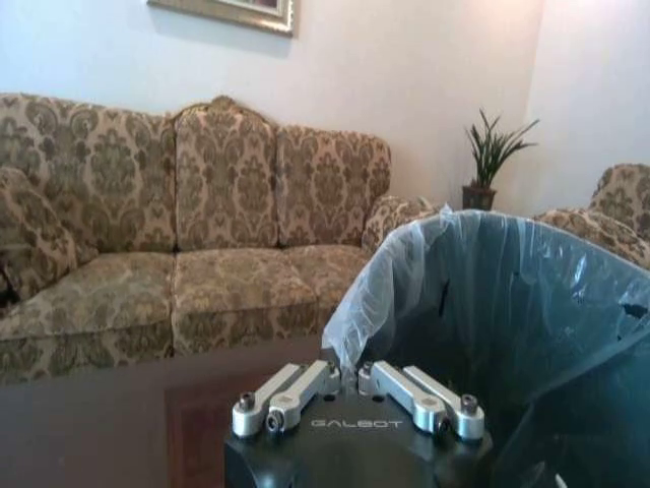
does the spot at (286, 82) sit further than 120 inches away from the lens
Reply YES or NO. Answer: NO
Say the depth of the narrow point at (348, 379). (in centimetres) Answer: 21.0 centimetres
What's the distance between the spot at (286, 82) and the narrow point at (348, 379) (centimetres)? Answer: 213.0 centimetres
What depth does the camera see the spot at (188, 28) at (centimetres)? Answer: 187.6 centimetres
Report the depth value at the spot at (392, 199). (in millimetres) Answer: 2045 millimetres
